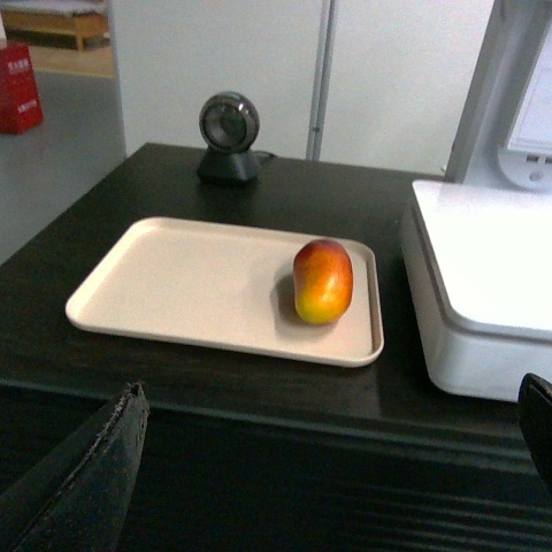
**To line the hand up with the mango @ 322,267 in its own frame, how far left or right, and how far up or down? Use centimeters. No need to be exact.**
right by 3 centimeters / down by 14 centimeters

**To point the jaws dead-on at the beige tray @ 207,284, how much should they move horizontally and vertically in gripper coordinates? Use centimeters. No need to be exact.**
left by 9 centimeters / down by 18 centimeters

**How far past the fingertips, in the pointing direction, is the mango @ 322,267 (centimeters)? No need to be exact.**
approximately 32 centimeters

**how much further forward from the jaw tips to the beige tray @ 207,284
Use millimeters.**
approximately 356 millimeters

